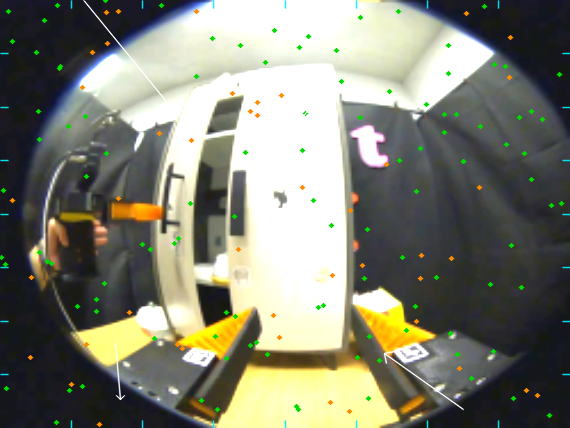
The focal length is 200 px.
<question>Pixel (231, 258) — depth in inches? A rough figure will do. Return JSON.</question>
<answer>{"answer_in": 16}</answer>
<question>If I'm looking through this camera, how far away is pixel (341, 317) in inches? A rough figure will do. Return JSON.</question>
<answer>{"answer_in": 14}</answer>
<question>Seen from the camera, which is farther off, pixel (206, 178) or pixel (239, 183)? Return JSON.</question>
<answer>{"answer": "pixel (206, 178)"}</answer>
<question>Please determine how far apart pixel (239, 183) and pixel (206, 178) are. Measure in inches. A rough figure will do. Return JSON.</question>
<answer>{"answer_in": 17}</answer>
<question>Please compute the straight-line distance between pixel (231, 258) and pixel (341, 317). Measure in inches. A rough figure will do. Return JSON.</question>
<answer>{"answer_in": 11}</answer>
